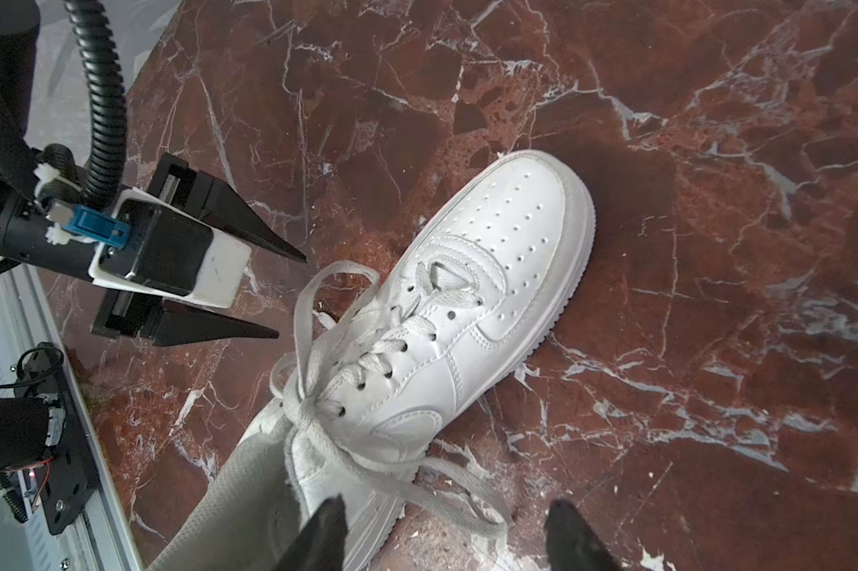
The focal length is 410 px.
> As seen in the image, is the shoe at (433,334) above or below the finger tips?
above
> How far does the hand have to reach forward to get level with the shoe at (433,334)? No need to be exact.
10cm
